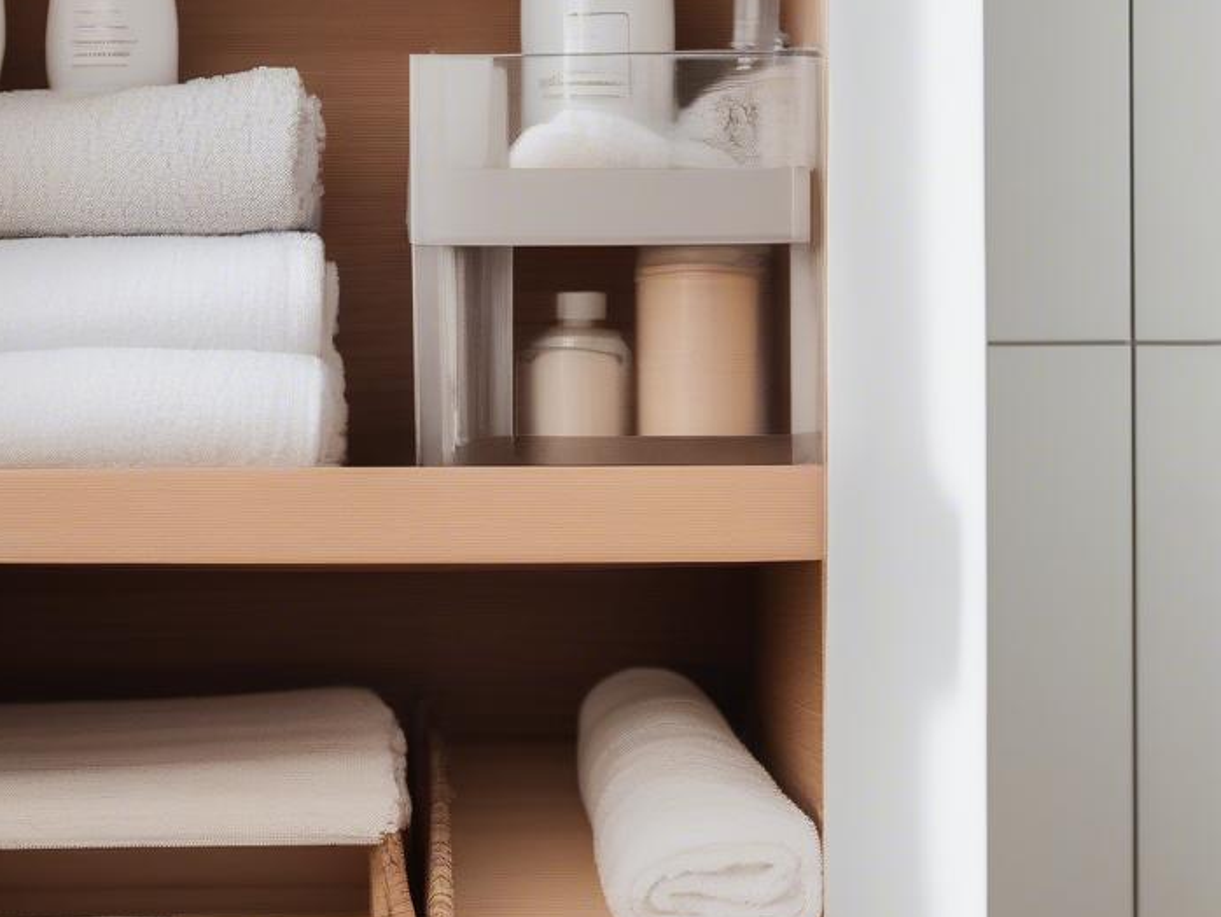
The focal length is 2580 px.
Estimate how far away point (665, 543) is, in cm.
146.4
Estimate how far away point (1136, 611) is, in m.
1.700
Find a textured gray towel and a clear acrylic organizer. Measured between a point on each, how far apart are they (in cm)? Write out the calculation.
Textured gray towel: at (39, 158), depth ≈ 156.0 cm
Clear acrylic organizer: at (592, 200), depth ≈ 150.8 cm
Difference in the image plane ≈ 33.0 cm
Depth difference = 156.0 - 150.8 = 5.2 cm
Straight-line distance = sqrt(difference in the image plane^2 + depth difference^2) = sqrt(33.0^2 + 5.2^2) = 33.4 cm
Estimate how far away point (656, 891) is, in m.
1.468
